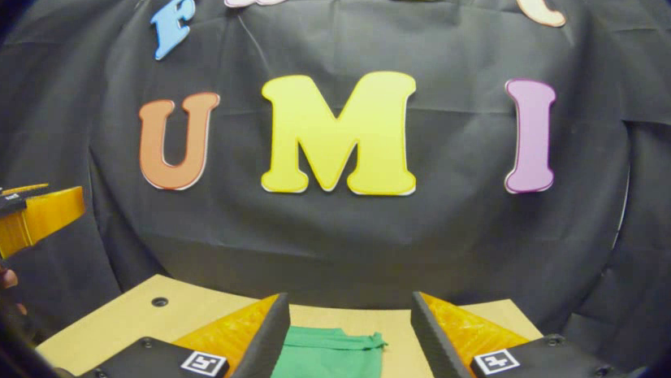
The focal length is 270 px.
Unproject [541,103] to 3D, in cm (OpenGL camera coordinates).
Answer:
(51.1, 24.2, -46.6)

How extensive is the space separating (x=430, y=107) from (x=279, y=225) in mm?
457

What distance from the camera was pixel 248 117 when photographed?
58.3 centimetres

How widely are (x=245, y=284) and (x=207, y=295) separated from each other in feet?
0.445

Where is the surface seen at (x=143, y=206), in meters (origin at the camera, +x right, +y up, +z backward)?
(-0.578, -0.063, -0.626)

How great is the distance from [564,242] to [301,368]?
2.433ft

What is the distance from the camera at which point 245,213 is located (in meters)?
0.596

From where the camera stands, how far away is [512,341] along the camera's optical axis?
70mm

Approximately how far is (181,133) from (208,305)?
52.2 centimetres

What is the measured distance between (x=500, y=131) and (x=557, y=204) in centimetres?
28.0

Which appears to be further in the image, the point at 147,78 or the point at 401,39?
the point at 147,78

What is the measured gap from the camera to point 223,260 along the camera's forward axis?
2.027ft

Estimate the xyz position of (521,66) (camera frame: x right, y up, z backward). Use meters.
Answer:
(0.488, 0.369, -0.483)

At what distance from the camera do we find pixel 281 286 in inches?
24.32

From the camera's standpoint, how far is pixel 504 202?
1.687 feet

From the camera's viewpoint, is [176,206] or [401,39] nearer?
[401,39]

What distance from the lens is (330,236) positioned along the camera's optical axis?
0.575 meters

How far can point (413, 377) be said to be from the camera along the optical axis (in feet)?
1.155

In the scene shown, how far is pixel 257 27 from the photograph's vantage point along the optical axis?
566 mm

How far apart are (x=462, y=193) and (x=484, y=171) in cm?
7.7

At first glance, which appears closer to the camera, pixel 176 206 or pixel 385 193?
pixel 385 193
